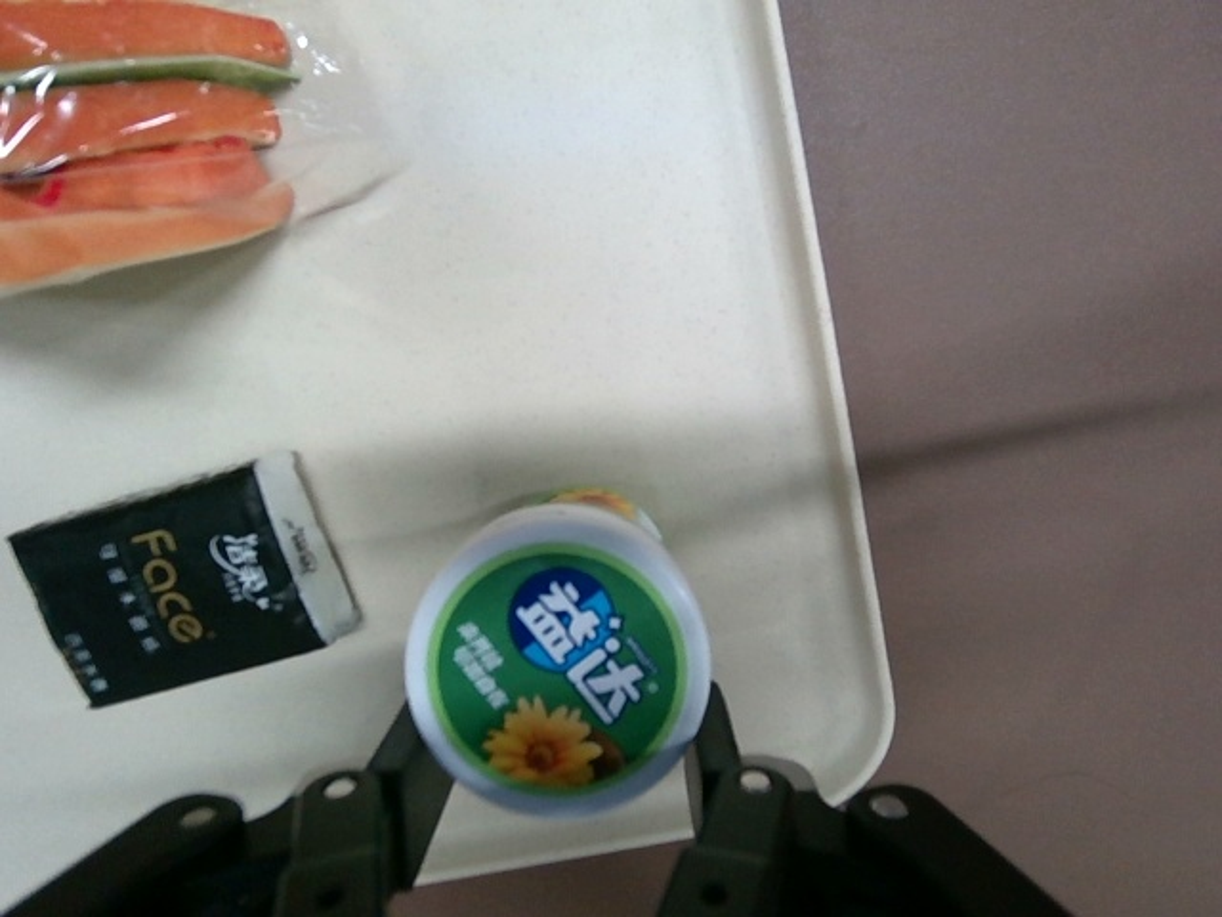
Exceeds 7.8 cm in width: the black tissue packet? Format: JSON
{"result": false}

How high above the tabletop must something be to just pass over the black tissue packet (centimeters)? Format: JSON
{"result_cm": 3.0}

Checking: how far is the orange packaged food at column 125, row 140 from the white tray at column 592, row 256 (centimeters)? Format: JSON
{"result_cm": 10.7}

